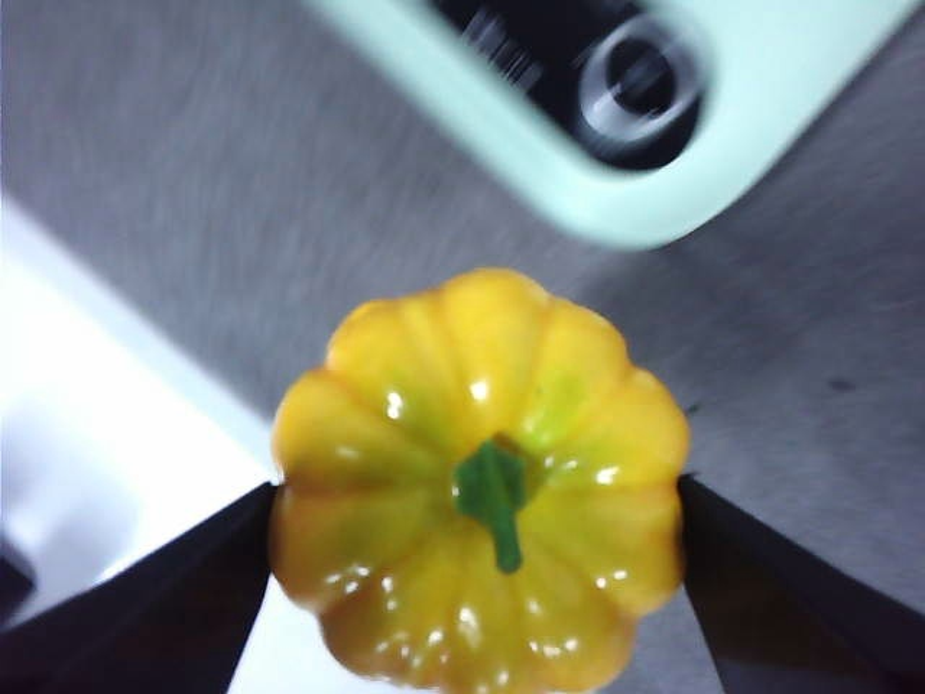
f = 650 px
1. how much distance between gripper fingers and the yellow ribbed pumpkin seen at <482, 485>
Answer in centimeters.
2.8 centimeters from the fingertips.
